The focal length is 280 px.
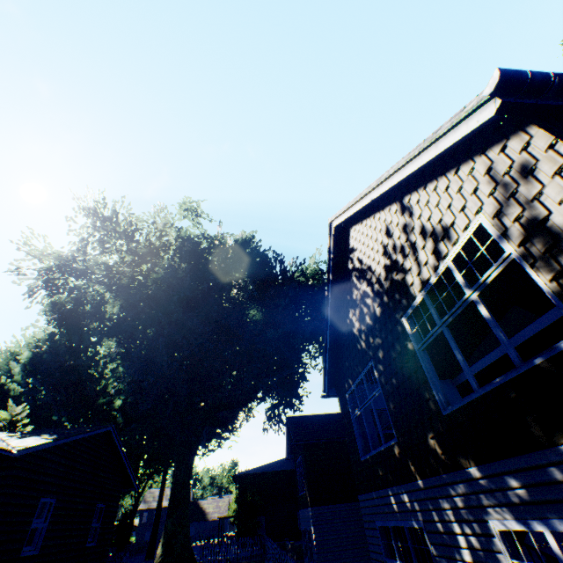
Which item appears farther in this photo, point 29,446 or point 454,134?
point 29,446

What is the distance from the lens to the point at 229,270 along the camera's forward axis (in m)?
27.1

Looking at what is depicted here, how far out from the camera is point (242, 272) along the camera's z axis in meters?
29.4

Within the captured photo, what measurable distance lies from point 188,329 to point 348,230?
1979 centimetres

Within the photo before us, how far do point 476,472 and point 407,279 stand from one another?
11.5ft

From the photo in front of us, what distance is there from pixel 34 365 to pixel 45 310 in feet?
20.4

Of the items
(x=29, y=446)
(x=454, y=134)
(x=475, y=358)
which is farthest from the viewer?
(x=475, y=358)

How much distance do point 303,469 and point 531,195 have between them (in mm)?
20192

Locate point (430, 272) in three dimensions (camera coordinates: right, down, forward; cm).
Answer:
(285, -18, 538)

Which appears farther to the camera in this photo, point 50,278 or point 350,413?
point 50,278

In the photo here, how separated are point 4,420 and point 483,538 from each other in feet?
150

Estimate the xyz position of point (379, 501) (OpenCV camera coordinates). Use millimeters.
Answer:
(2672, 6003, 7668)

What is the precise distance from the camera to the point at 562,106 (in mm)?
3502

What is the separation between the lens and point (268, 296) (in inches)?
1073

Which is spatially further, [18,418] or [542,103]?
[18,418]

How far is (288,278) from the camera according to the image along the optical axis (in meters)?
26.1

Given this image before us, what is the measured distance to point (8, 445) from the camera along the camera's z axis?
1007 cm

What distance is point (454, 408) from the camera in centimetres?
479

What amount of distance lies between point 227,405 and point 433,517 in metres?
23.8

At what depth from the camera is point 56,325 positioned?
22.5 m

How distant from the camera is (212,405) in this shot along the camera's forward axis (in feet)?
86.0

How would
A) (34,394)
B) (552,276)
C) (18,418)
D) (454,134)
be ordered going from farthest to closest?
(18,418)
(34,394)
(454,134)
(552,276)

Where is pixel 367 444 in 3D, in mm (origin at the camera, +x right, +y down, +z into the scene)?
(3056, 5815, 10031)
